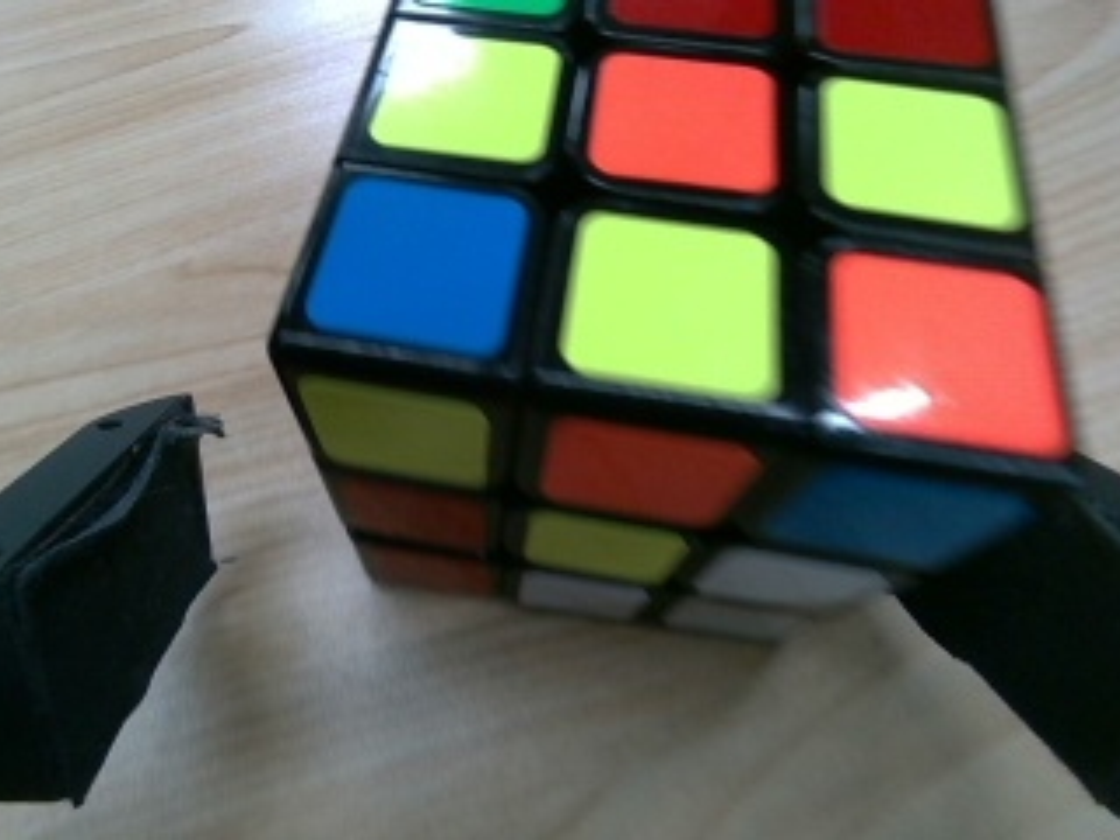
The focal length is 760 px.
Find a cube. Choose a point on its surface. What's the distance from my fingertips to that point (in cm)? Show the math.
Where the fingertips would meet: at (528, 433), depth ≈ 11.2 cm
Cube: at (677, 316), depth ≈ 5.1 cm
Ahead = object depth − fingertip depth = 5.1 − 11.2 = -6.1 cm
Right of the fingertips ≈ 0.5 cm
Down from the fingertips ≈ -0.9 cm
Straight-line distance = √(ahead² + right² + down²) = √((-6.1)² + 0.5² + (-0.9)²) = 6.2 cm
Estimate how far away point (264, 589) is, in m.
0.104
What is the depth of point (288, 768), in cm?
9.4
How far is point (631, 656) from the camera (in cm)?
9.9
